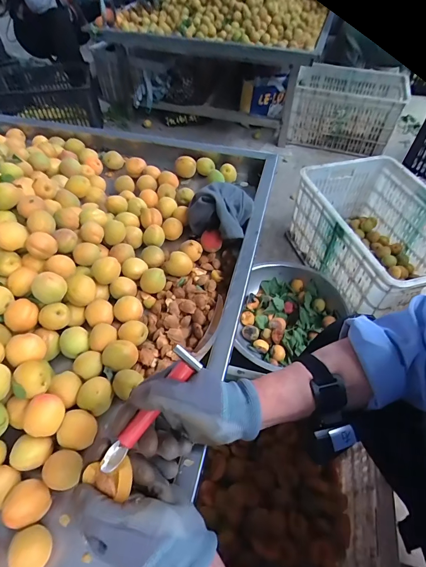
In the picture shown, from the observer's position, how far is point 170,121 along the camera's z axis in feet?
6.059

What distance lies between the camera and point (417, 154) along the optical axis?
1.383m

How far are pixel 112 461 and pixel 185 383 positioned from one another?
0.320 feet

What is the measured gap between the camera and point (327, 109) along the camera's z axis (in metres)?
1.425

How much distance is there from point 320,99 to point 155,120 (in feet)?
3.111

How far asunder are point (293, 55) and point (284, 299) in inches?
37.76

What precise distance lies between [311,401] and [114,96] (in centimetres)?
257.5

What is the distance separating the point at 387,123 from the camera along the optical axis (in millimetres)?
1374

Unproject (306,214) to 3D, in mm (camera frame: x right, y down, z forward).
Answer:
(314, -230, 1076)

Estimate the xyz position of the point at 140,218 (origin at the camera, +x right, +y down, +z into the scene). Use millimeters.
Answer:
(-146, -133, 653)

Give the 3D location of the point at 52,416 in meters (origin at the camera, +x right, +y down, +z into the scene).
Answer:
(-0.199, 0.165, 0.399)

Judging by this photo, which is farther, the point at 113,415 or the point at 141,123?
the point at 141,123

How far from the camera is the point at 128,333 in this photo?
485 millimetres

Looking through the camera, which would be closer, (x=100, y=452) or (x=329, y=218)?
(x=100, y=452)

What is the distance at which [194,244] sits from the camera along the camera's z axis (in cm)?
59.2

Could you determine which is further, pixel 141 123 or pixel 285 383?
pixel 141 123

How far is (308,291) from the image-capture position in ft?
3.309

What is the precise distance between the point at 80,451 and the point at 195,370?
0.703 feet

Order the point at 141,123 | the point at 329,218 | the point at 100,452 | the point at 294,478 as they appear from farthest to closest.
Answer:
the point at 141,123 > the point at 329,218 > the point at 294,478 > the point at 100,452

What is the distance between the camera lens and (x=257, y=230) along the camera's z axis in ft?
1.951

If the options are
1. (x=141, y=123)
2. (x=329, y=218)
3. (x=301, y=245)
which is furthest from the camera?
(x=141, y=123)

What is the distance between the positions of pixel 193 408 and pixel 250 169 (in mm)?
622

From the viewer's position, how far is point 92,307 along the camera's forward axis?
1.701 feet
